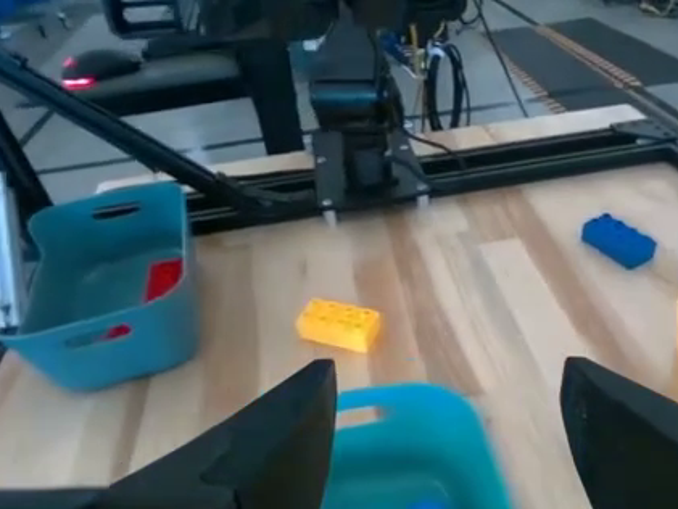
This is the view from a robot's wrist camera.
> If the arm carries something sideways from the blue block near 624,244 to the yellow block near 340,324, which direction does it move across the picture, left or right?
Left.
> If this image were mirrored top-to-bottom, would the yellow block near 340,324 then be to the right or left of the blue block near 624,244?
Left.
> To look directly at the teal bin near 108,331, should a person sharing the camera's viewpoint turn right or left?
Left.
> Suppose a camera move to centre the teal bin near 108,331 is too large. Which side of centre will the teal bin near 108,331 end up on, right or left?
Right.
